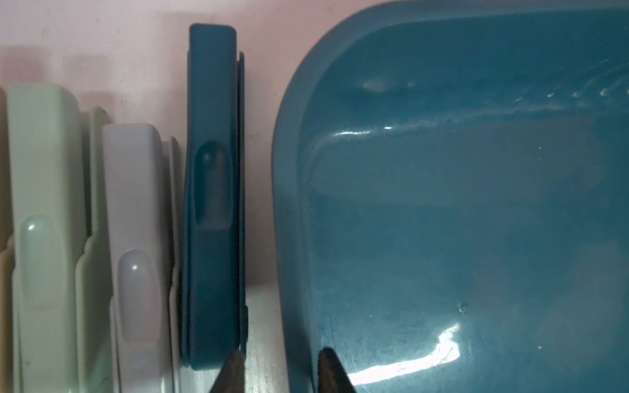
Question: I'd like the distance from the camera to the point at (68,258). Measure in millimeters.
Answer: 102 mm, roughly.

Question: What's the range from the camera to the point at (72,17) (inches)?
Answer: Depth: 5 in.

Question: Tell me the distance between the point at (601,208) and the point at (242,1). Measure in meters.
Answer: About 0.23 m, straight-line.

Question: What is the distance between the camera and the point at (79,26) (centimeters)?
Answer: The depth is 13 cm.

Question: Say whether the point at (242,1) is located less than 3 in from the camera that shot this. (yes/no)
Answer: No.

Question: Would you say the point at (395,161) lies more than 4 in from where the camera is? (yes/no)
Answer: Yes.

